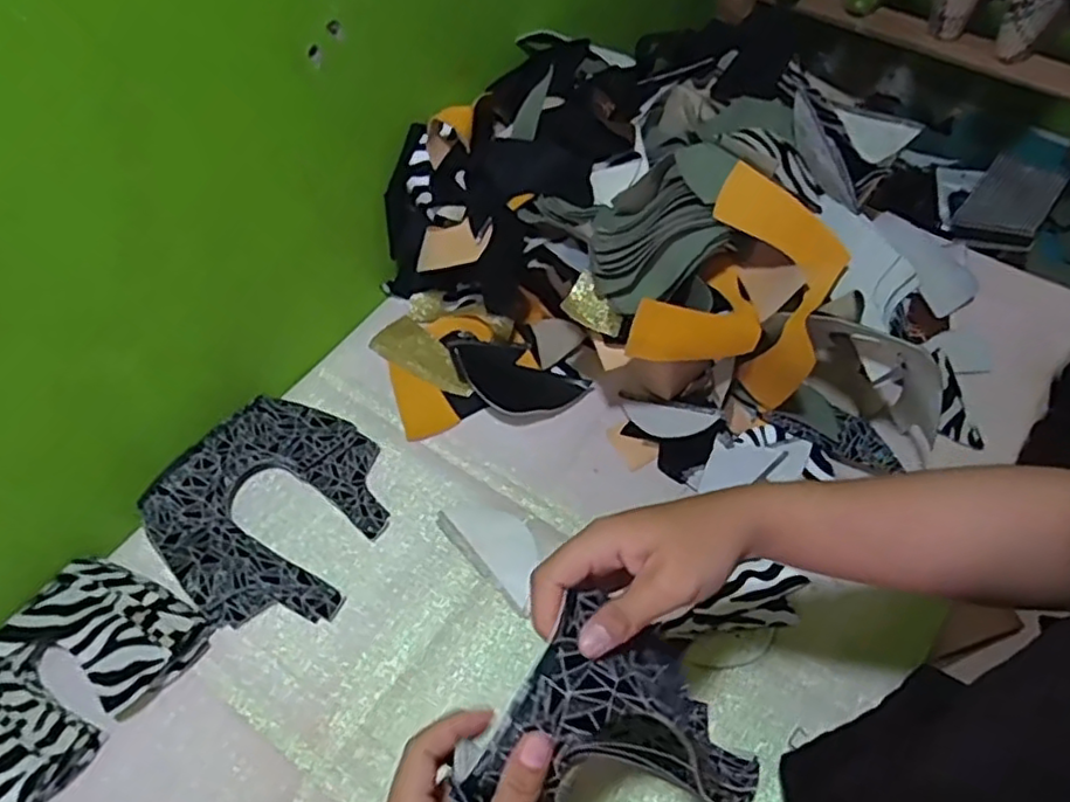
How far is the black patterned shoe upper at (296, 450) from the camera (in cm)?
63.8
